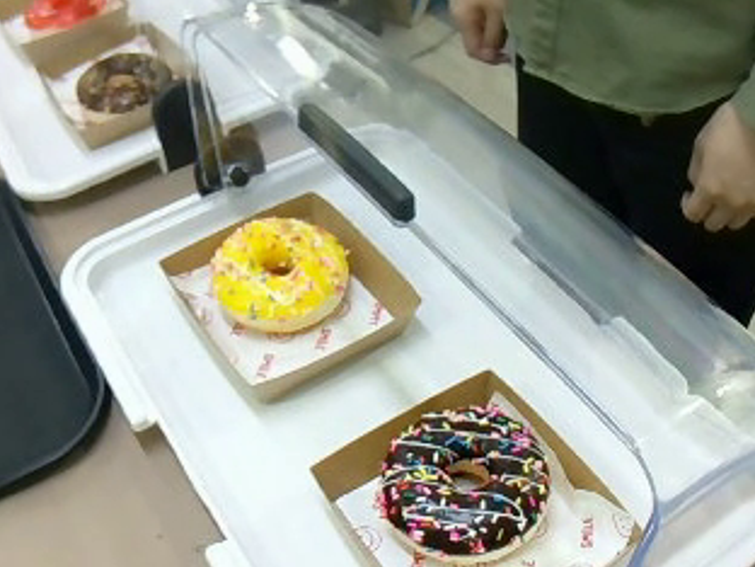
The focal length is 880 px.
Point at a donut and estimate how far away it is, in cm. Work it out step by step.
Pixel: (475, 444)
Edge pixels: (381, 482), (548, 482)
Size in the image = 548 - 381 = 167 px
Physical size ~ 9.1 cm
Depth = focal length * physical size / size in the image = 880 * 9.1 / 167 = 48.0 cm
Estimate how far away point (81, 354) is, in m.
0.60
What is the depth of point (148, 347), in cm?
59.4
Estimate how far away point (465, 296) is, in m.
0.60
